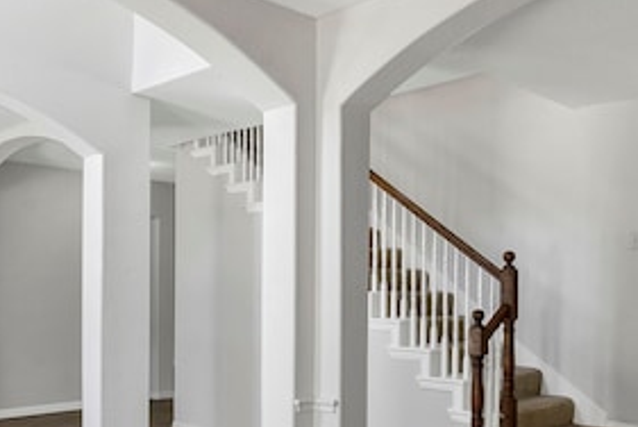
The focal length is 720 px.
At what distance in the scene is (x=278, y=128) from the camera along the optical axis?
3.74 m

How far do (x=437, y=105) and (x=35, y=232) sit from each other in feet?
15.4

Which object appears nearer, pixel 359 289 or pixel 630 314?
pixel 359 289

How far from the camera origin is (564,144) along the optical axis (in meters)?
5.76

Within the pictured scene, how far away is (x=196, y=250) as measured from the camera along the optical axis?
23.0 feet

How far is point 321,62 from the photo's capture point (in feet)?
12.4

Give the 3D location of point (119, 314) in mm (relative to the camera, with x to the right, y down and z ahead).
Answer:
(-1389, 705, 4873)

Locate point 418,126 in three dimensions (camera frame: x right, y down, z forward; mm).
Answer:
(863, -745, 6618)

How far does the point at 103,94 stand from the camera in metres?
4.98

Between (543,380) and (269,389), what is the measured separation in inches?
111

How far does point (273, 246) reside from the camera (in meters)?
3.69

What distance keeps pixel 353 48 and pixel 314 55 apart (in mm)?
234

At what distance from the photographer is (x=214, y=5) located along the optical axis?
3333 mm

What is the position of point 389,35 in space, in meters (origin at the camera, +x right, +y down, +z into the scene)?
(0.31, -0.81, 3.51)

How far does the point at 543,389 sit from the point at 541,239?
1161 mm

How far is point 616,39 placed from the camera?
4.21m

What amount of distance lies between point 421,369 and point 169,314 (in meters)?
4.94

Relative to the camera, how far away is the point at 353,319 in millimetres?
3643

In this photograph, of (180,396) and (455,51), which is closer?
(455,51)

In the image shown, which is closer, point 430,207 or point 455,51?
point 455,51

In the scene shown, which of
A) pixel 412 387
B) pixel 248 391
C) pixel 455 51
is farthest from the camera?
pixel 248 391

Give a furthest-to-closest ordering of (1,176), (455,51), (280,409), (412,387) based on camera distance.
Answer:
(1,176)
(412,387)
(455,51)
(280,409)

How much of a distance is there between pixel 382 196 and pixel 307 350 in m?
2.60
